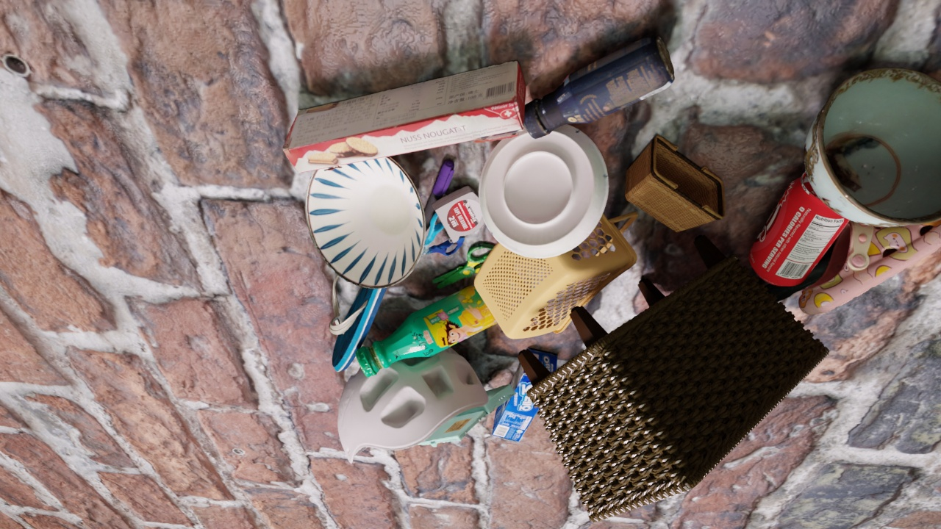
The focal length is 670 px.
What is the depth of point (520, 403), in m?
1.146
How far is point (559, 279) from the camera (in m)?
0.802
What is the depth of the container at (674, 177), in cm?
78.9
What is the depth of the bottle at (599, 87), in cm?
70.3
